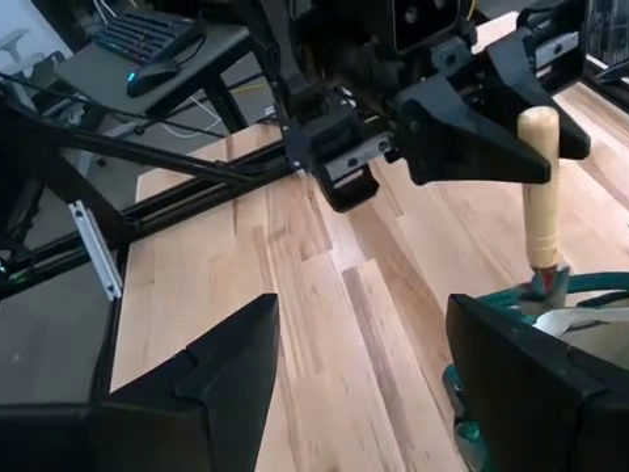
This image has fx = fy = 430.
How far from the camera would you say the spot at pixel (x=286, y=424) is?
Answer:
By my estimate, the spot at pixel (x=286, y=424) is 422 mm from the camera.
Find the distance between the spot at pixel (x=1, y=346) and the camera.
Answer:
The distance between the lens and the spot at pixel (x=1, y=346) is 2106 mm.
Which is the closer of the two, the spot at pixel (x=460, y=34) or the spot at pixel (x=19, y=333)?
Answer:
In the depth comparison of the spot at pixel (x=460, y=34) and the spot at pixel (x=19, y=333), the closer one is the spot at pixel (x=460, y=34).
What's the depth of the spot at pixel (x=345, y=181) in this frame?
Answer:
Looking through the camera, the spot at pixel (x=345, y=181) is about 243 mm away.
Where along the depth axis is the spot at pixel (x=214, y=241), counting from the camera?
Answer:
The camera sees the spot at pixel (x=214, y=241) at a depth of 638 mm.
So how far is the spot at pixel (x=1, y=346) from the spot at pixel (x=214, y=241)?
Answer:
The direct distance between the spot at pixel (x=1, y=346) and the spot at pixel (x=214, y=241) works out to 2080 mm.
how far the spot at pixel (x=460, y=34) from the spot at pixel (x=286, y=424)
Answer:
Measured in 3D, the distance from the spot at pixel (x=460, y=34) to the spot at pixel (x=286, y=424) is 371 mm.
